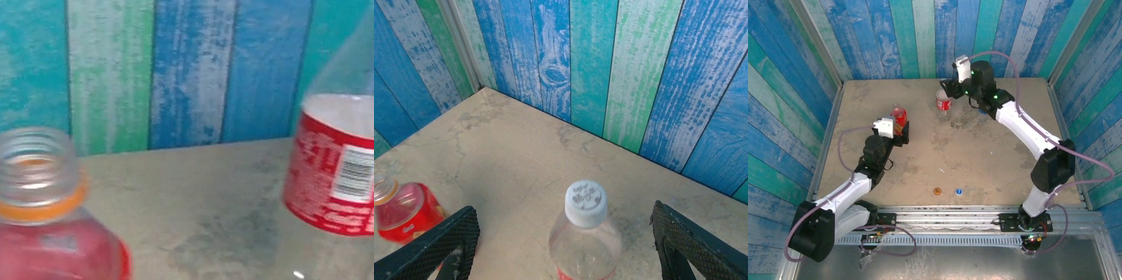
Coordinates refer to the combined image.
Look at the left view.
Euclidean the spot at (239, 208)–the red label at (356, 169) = 9.0 inches
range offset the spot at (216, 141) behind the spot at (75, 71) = 4.1 inches
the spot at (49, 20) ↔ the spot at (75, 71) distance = 2.4 inches
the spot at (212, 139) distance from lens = 24.8 inches
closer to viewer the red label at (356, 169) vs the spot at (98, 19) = The red label at (356, 169)
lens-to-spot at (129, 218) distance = 18.2 inches
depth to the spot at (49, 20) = 19.7 inches
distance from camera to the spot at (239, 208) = 19.5 inches
